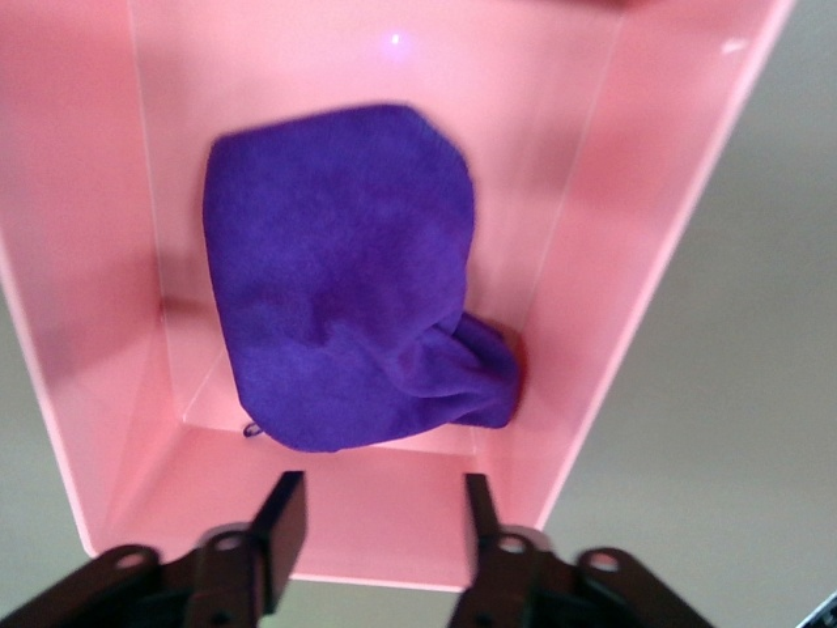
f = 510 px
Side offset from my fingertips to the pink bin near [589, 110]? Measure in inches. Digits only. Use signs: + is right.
3.8
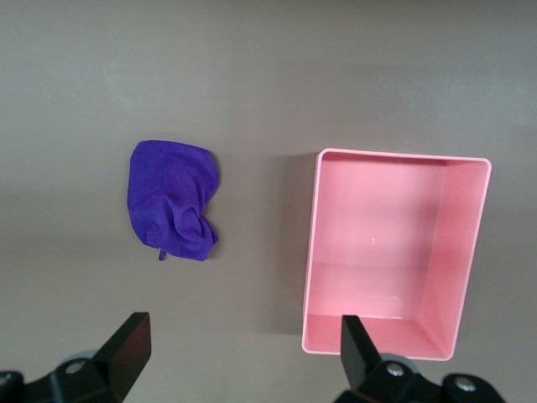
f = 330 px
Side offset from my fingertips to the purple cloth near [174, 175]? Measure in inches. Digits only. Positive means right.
-5.8
